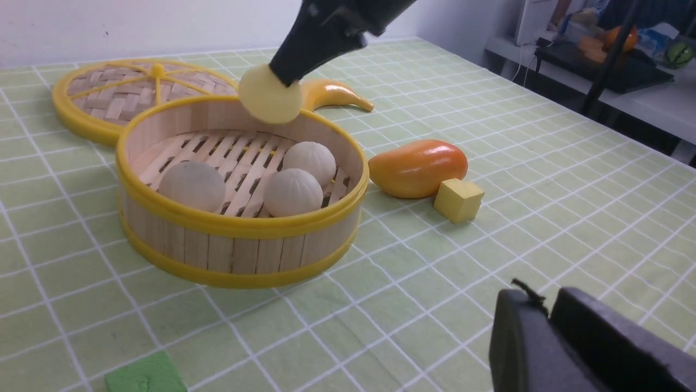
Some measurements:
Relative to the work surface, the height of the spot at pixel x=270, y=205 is 41 millimetres.
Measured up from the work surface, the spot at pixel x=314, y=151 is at 62 millimetres.
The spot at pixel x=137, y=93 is 32 millimetres above the work surface.
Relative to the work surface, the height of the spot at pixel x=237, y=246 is 41 millimetres.
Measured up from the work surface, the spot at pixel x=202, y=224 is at 57 millimetres.
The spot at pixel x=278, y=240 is 45 millimetres above the work surface.
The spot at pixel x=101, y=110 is 23 millimetres above the work surface.
